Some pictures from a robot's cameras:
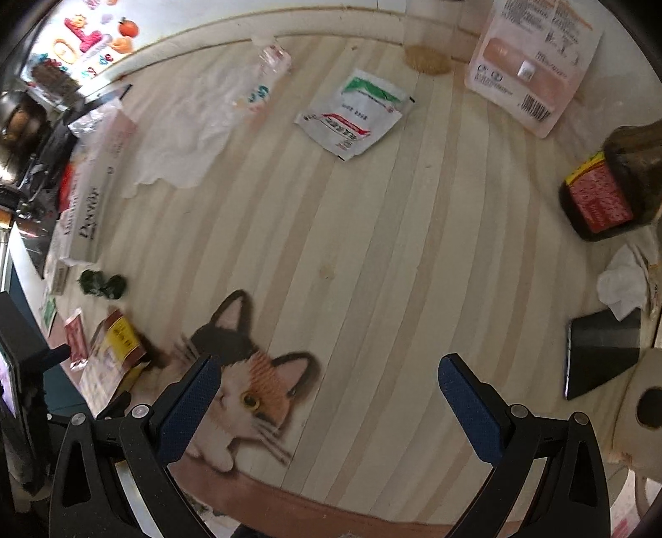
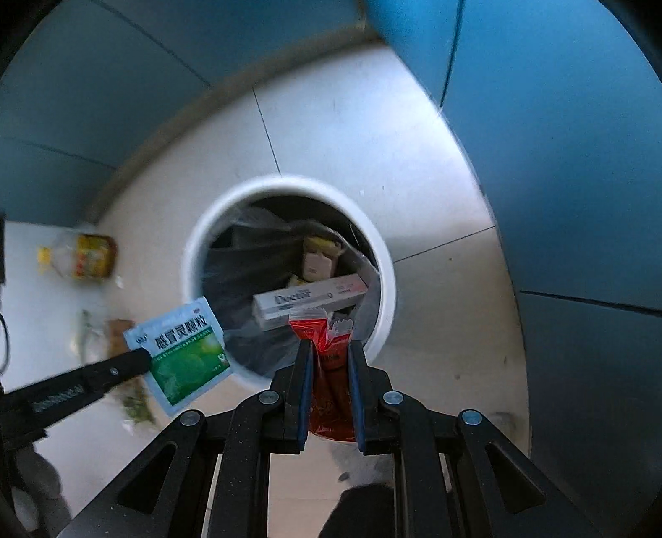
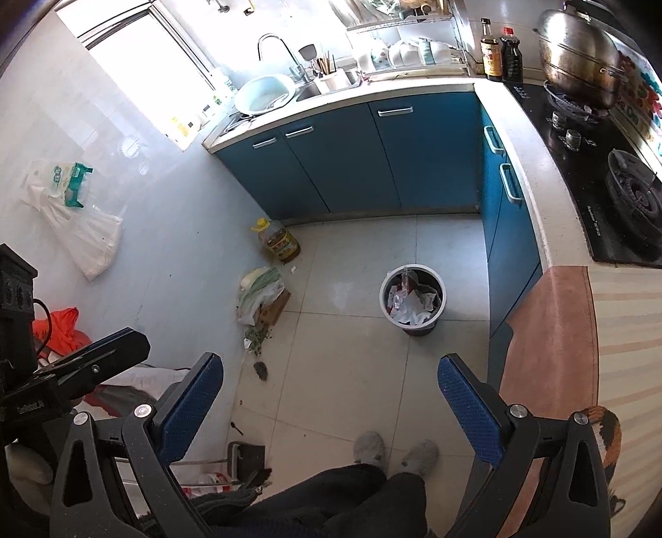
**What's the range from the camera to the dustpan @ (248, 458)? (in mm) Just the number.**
1012

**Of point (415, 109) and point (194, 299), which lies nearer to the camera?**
point (415, 109)

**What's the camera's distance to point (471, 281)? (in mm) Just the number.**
1075

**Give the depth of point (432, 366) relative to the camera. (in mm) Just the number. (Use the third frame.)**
972

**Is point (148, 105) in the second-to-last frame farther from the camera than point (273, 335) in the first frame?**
yes

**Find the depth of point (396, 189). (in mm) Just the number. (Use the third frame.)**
1192

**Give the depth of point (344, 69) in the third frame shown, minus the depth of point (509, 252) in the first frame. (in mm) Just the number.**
789

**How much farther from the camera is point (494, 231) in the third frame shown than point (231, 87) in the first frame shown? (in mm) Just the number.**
562

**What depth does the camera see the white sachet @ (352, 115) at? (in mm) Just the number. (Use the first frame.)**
201

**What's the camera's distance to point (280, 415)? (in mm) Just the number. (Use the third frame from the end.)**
173

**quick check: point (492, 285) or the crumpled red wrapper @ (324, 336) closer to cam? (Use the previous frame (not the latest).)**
crumpled red wrapper @ (324, 336)

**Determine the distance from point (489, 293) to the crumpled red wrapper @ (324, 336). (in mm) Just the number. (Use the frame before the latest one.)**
433

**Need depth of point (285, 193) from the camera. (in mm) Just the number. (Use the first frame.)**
200

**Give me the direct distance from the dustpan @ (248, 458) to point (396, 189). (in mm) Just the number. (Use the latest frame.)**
1542

